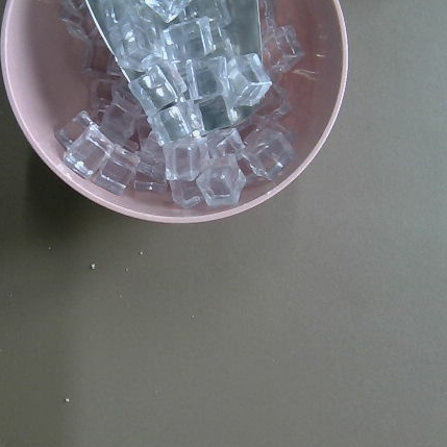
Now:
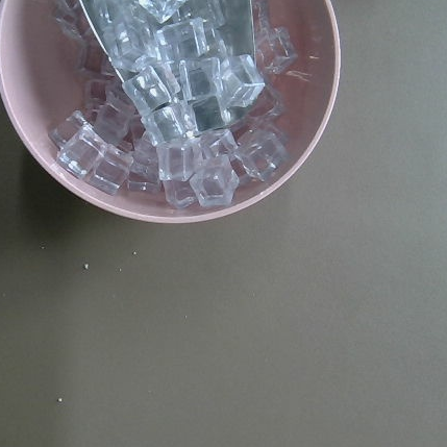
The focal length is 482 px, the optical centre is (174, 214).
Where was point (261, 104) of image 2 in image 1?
[267, 103]
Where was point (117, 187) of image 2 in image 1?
[123, 186]
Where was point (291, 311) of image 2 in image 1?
[298, 310]
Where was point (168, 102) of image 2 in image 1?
[174, 102]
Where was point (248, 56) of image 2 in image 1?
[255, 55]
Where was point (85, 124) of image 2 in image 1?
[92, 124]
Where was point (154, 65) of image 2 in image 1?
[161, 64]
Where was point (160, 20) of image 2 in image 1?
[167, 19]
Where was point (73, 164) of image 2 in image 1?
[79, 164]
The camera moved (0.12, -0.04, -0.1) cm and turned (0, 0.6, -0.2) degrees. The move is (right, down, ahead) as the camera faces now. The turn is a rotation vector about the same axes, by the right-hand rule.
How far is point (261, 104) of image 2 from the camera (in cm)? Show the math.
In image 1: (267, 103)
Lens distortion: small
Corrected for the turn = (267, 103) rotated by (0, -0.6, 0.2) degrees = (262, 104)
Parallax in x = 262 − 261 = 1 px, too small to triangulate
Depth ≈ 33.0 cm
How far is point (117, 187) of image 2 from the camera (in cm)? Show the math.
In image 1: (123, 186)
Lens distortion: small
Corrected for the turn = (123, 186) rotated by (0, -0.6, 0.2) degrees = (118, 186)
Parallax in x = 118 − 117 = 1 px, too small to triangulate
Depth ≈ 31.1 cm
